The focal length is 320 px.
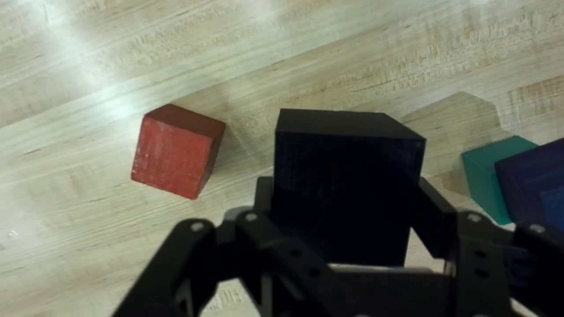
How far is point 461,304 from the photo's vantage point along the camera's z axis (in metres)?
0.072

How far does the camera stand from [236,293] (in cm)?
32.7

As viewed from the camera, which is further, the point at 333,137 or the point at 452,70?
the point at 452,70

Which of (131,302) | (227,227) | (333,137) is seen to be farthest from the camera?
(333,137)

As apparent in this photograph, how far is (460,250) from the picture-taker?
0.312 feet

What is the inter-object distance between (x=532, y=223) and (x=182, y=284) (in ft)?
0.397

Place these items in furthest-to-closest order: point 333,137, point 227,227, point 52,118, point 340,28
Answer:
point 52,118 → point 340,28 → point 333,137 → point 227,227

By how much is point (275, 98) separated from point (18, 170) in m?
0.242

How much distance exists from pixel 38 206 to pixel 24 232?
37 mm

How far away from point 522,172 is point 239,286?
0.257 metres

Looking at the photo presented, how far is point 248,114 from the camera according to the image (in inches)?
10.44

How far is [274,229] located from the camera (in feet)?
0.365

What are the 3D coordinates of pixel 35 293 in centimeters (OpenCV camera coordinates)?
(-26.1, 14.3, 34.2)

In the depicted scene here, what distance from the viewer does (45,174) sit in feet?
0.958

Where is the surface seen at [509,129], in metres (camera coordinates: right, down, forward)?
(0.183, -0.024, 0.261)

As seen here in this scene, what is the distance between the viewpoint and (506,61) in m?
0.244

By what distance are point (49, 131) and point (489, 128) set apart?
367 millimetres

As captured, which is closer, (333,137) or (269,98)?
(333,137)

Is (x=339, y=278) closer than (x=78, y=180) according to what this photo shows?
Yes

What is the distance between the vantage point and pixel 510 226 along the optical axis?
285mm

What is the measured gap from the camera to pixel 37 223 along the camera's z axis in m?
0.311

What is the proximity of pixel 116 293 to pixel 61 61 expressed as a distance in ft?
0.760

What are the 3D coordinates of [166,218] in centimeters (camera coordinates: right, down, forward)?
(-10.9, 5.6, 30.3)
